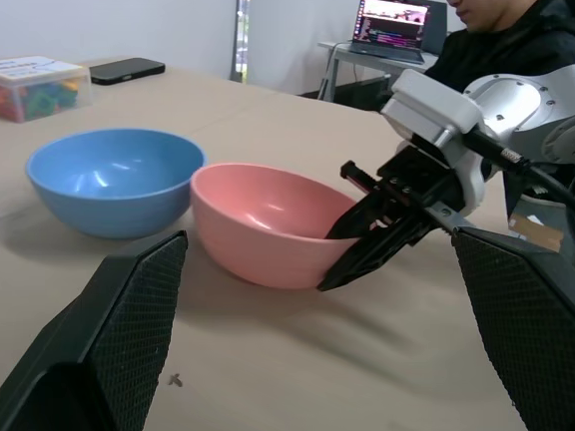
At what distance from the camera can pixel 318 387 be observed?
0.745ft

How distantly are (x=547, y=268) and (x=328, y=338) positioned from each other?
0.665 ft

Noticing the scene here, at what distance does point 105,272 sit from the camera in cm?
7.3

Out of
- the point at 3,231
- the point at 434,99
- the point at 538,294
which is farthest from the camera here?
the point at 3,231

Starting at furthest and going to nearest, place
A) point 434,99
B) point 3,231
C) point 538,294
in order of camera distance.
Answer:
point 3,231
point 434,99
point 538,294

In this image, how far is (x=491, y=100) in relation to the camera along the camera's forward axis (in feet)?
0.907

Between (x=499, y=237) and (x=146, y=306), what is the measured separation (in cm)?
7.6

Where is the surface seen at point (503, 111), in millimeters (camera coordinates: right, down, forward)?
(148, -72, 267)

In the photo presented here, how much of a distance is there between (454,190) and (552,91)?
0.116m

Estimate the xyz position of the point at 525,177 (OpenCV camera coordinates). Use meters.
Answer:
(0.121, -0.020, 0.200)

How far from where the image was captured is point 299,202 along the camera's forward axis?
1.136 ft

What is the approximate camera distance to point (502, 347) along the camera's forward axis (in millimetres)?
81

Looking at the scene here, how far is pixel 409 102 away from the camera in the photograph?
0.712ft

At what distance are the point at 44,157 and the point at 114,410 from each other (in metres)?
0.306

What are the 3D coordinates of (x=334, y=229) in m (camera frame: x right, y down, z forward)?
(0.032, 0.010, 0.271)

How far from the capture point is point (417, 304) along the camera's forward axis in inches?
11.52

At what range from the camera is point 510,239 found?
0.282 feet

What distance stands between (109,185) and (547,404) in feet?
1.169

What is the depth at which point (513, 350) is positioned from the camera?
0.254 feet

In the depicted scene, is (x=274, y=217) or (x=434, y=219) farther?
(x=274, y=217)

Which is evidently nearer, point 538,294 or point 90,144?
point 538,294

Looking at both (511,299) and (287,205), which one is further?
(287,205)

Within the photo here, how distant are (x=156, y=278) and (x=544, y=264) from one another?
2.90 inches
